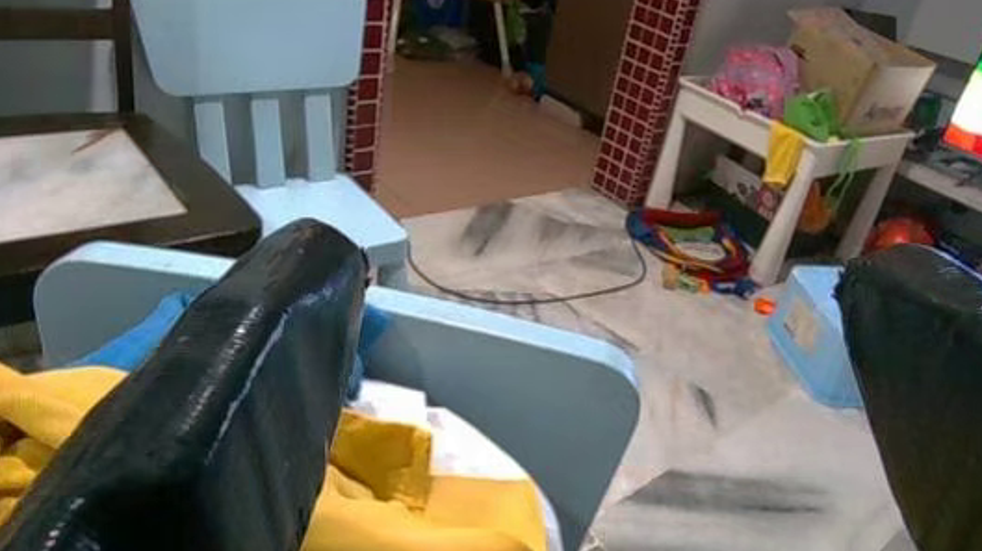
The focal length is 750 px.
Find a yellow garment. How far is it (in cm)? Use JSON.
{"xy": [782, 138], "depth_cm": 175.4}
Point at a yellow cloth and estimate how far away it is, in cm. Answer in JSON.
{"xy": [407, 544], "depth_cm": 26.7}
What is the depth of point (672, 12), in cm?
188.9
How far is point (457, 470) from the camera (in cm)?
35.9
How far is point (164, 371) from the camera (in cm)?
6.3
